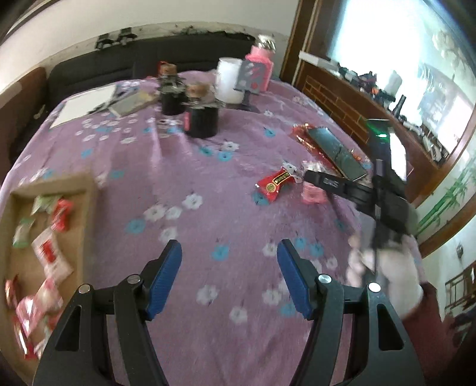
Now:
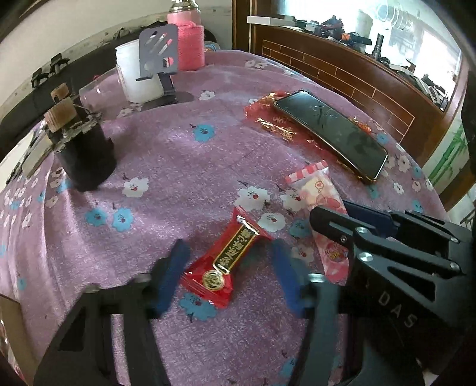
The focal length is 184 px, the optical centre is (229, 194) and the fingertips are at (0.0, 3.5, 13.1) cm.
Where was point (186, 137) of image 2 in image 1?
[260, 132]
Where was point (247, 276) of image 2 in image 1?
[284, 194]
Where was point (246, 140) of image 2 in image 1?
[289, 143]
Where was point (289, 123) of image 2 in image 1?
[312, 142]
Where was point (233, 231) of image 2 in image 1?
[280, 172]
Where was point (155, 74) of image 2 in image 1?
[243, 90]
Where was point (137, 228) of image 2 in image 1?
[233, 162]
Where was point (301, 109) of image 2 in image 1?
[321, 138]
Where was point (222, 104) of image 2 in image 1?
[280, 122]
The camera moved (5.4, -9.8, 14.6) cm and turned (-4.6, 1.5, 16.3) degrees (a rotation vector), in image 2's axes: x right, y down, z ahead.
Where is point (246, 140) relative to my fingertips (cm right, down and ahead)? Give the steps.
In image 1: (289, 143)
Lens distortion: too large to triangulate
Depth ~ 17.2 cm
Right of the camera ~ 1.7 cm
Down from the camera ~ -5.3 cm
From the fingertips = (right, down, depth) - fingertips = (1.7, -5.3, 17.2) - (0.0, 3.5, 13.1) = (1.7, -8.8, 4.1) cm
Between the fingers? no
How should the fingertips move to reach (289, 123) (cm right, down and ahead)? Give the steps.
In image 1: (312, 142)
Lens distortion: too large to triangulate
Depth ~ 19.6 cm
Right of the camera ~ 7.1 cm
Down from the camera ~ -8.4 cm
From the fingertips = (right, down, depth) - fingertips = (7.1, -8.4, 19.6) - (0.0, 3.5, 13.1) = (7.1, -11.9, 6.5) cm
Between the fingers? no
